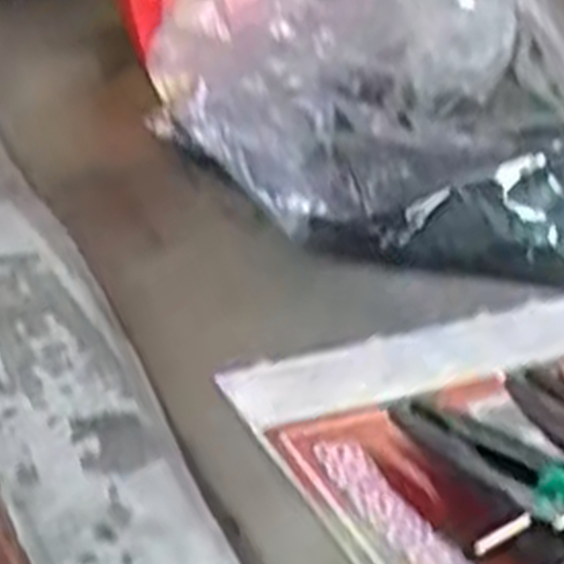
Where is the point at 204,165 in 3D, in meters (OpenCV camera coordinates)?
(-0.036, -0.053, 0.585)

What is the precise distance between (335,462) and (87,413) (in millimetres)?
89

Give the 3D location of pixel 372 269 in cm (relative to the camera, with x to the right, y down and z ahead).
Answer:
(3.6, -0.5, 52.5)

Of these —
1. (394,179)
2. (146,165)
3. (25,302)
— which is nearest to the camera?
(25,302)

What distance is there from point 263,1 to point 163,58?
8.4 centimetres

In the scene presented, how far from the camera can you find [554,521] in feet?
1.199

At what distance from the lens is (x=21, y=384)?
448mm

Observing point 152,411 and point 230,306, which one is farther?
point 230,306

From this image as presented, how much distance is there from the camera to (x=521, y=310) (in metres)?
0.508

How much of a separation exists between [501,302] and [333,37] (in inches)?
4.97

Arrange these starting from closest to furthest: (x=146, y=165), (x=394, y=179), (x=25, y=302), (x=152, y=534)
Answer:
(x=152, y=534) → (x=25, y=302) → (x=394, y=179) → (x=146, y=165)

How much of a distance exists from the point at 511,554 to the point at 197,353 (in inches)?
5.99

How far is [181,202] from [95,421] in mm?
161

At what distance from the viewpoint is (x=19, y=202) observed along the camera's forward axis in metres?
0.559

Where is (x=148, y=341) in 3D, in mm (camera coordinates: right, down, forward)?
(-50, 22, 474)

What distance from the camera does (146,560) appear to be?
374 millimetres

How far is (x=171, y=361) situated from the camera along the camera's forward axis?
46.5cm

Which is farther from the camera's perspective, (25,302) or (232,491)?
(25,302)

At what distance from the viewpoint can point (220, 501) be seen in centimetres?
39.7

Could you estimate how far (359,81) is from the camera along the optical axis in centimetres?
53.2

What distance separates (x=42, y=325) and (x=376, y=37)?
176 millimetres

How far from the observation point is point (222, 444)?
424 mm
